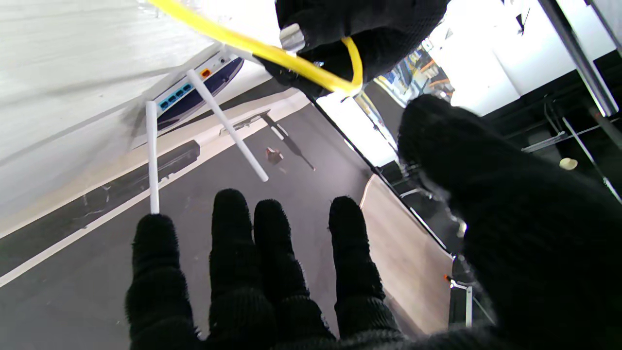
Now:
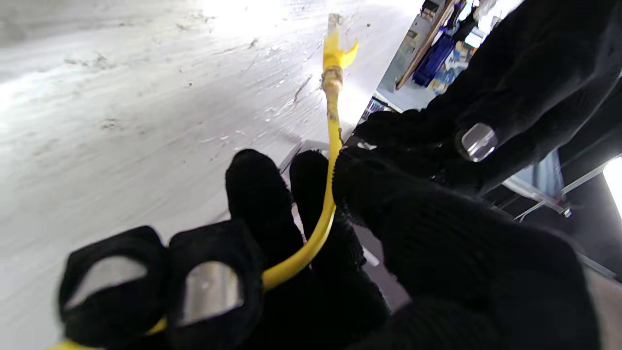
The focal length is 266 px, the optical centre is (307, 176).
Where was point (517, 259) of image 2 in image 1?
on the gripper
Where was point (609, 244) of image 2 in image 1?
[450, 228]
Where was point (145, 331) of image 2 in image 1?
on the gripper
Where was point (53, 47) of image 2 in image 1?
out of view
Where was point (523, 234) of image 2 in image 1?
on the gripper
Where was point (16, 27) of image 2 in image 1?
out of view
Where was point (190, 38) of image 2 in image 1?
out of view
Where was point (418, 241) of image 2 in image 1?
on the gripper
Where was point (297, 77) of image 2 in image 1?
out of view
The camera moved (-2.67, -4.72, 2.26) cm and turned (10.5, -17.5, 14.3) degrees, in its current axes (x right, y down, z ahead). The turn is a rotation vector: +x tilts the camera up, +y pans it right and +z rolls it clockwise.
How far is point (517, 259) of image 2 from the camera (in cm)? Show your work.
Match in image 1: it moves with the camera, so can't triangulate
Estimated depth ~ 4.7 cm
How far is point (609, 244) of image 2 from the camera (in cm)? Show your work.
Match in image 1: (450, 228)
Lens distortion: too large to triangulate
Estimated depth ~ 283.0 cm
